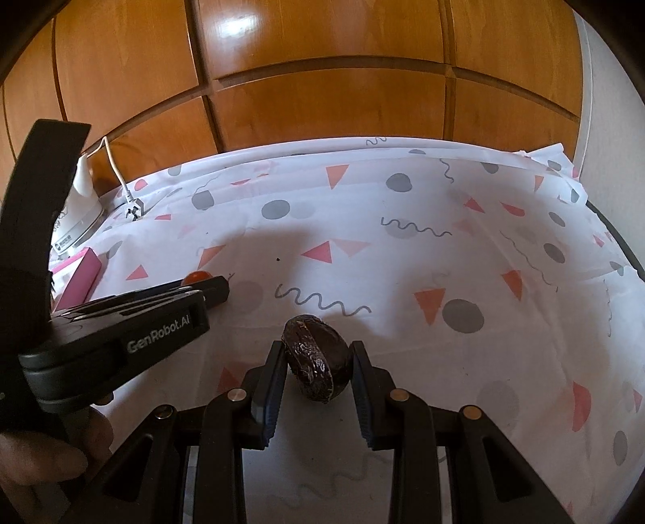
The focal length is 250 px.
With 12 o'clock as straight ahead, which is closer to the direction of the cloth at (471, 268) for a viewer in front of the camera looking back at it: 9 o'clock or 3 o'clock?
9 o'clock
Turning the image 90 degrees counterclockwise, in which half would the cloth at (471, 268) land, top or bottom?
top
